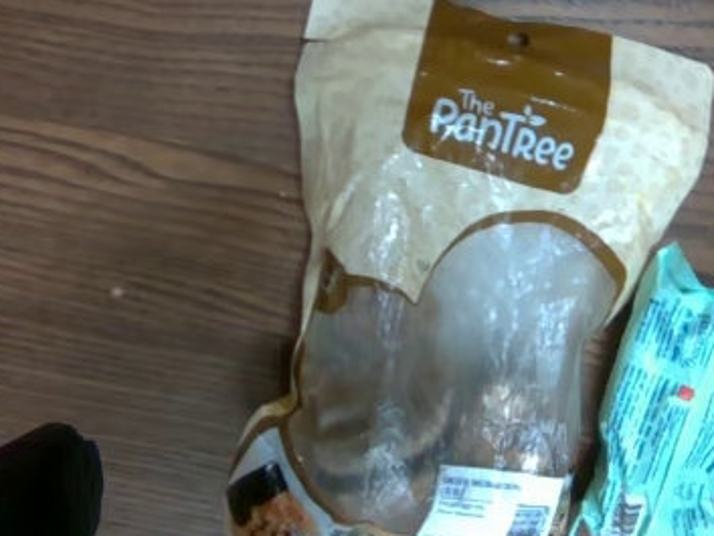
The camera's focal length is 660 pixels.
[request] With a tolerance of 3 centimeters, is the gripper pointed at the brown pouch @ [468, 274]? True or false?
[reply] false
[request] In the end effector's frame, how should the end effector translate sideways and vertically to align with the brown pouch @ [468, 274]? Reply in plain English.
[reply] To center the brown pouch @ [468, 274] on the tool axis, the gripper moves 2.1 centimeters to the right and 4.5 centimeters down.
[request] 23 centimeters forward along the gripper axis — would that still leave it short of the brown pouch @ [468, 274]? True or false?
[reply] false
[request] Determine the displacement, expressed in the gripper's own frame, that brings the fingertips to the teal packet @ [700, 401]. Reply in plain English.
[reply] The fingertips will meet the teal packet @ [700, 401] after a gripper-frame move of 10.7 centimeters to the right, 9.0 centimeters down and 11.8 centimeters forward.
